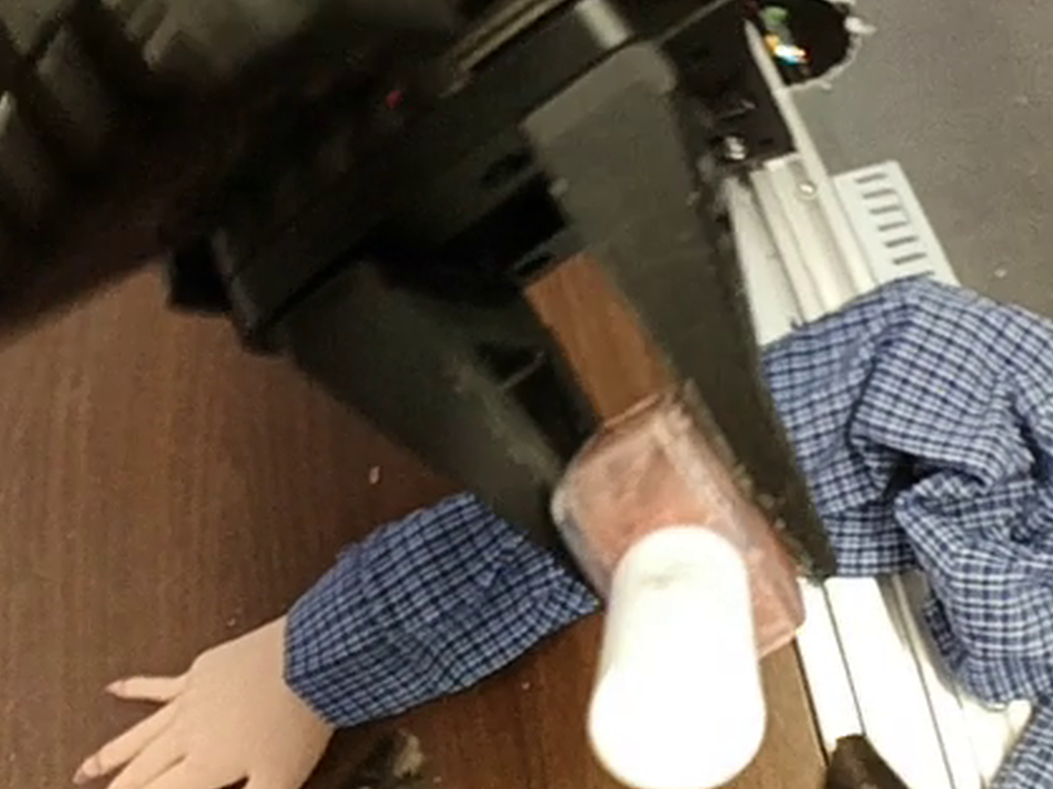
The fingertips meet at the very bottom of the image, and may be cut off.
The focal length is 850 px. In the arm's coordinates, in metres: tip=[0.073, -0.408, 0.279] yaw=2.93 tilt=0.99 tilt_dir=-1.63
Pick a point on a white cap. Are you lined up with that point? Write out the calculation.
White cap: pixel (676, 709)
Where the gripper would land, going straight down: (626, 778)
Offset right in the picture ≈ 0.011 m
Offset up in the picture ≈ 0.005 m
Picture right, in the arm's axes = (cos(yaw), sin(yaw)) = (cos(2.93), sin(2.93)) = (-0.978, 0.210)
Picture up, in the arm's axes = (-sin(yaw), cos(yaw)) = (-0.210, -0.978)
Move = offset right × picture right + offset up × picture up = 0.011 × (-0.978, 0.210) + 0.005 × (-0.210, -0.978) = (-0.012, -0.003) m
Target = tip + move = (0.073, -0.408) + (-0.012, -0.003) = (0.061, -0.411) m
Distance to move = √((-0.012)² + (-0.003)²) = 0.012 m
Lined up (within 0.02 m)? 0.012 < 0.02, so yes
